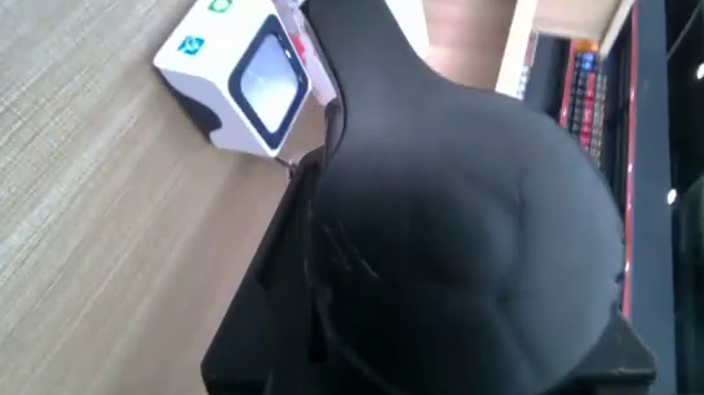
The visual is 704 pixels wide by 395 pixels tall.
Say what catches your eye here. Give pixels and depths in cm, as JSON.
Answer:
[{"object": "scanner", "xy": [242, 81], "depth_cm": 31.5}]

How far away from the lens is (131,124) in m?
0.302

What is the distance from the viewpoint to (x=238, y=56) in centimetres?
30.7

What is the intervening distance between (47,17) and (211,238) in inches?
9.80

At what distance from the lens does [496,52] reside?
0.780 metres

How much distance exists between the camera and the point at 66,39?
0.243m

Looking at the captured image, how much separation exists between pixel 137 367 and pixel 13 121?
0.239 m

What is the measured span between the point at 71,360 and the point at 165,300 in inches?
3.63

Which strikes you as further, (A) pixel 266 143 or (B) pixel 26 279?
(A) pixel 266 143

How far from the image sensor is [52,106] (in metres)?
0.245

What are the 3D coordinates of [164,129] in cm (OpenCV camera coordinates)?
(-14.8, -5.4, 33.4)

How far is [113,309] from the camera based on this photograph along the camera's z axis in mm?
331

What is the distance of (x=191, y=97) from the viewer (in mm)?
323

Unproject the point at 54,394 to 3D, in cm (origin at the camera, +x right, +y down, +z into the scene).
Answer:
(-20.6, 13.7, 29.9)

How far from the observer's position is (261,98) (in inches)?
13.51

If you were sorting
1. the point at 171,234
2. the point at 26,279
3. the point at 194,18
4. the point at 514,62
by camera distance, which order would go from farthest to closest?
the point at 514,62 → the point at 171,234 → the point at 194,18 → the point at 26,279

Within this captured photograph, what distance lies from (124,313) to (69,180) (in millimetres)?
129

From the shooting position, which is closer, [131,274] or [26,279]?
[26,279]
